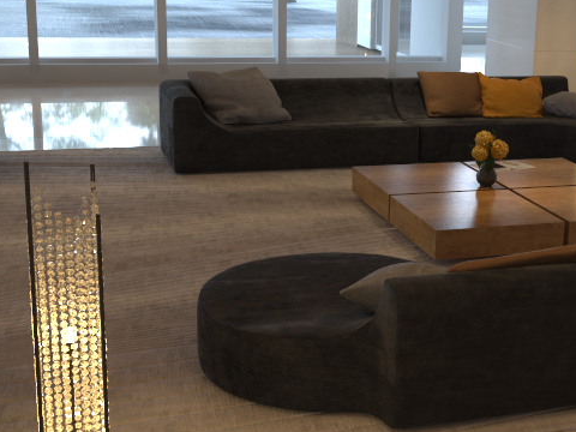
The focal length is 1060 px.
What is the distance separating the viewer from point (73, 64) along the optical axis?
40.1 feet

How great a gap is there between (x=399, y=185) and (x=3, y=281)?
2455 millimetres

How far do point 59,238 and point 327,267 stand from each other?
2029mm

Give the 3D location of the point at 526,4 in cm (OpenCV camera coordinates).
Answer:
(248, -222, 1089)

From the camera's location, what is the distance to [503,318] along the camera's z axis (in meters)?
3.84

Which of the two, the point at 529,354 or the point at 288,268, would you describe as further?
the point at 288,268

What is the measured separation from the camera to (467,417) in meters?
3.92

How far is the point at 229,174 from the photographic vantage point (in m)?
7.91

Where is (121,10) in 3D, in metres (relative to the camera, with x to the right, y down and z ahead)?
(-1.85, -2.33, 12.37)

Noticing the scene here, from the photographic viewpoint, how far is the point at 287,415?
407 centimetres

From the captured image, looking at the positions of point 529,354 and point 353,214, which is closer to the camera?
point 529,354

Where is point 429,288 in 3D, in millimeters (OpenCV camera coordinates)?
(502, 260, 3776)

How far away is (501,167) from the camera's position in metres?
7.19

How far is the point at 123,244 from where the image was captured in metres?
6.22

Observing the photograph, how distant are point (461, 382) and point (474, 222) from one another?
84.3 inches

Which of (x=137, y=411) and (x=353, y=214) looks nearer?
(x=137, y=411)

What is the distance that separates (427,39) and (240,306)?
31.2ft

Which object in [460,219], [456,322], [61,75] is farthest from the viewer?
[61,75]

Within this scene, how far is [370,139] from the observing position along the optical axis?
812 cm

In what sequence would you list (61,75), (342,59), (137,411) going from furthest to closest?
1. (342,59)
2. (61,75)
3. (137,411)

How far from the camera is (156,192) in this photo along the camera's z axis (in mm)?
7385

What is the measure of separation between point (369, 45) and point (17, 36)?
4050 millimetres

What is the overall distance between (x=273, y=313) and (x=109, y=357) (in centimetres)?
80
